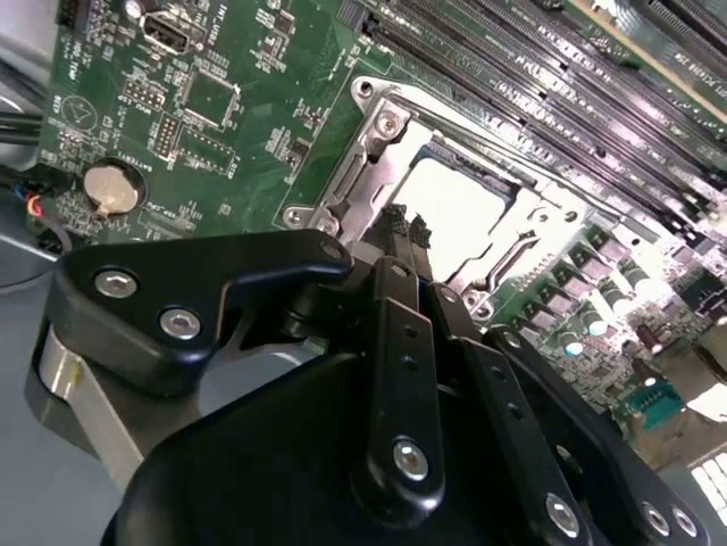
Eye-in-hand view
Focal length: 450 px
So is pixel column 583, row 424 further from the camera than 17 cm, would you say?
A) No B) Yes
A) No
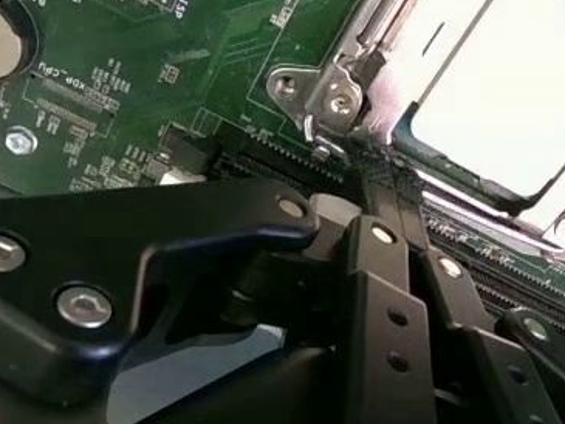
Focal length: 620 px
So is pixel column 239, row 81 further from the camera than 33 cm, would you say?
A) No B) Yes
A) No
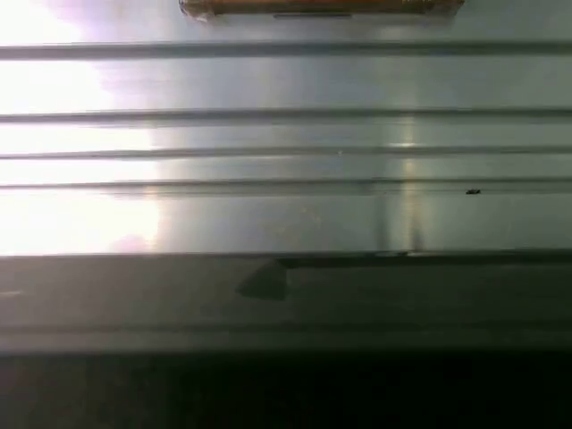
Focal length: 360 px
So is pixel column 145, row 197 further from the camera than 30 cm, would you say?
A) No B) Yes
A) No
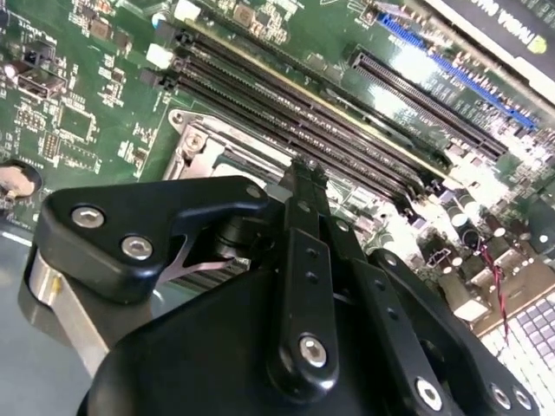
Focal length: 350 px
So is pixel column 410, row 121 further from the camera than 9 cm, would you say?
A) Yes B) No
A) Yes
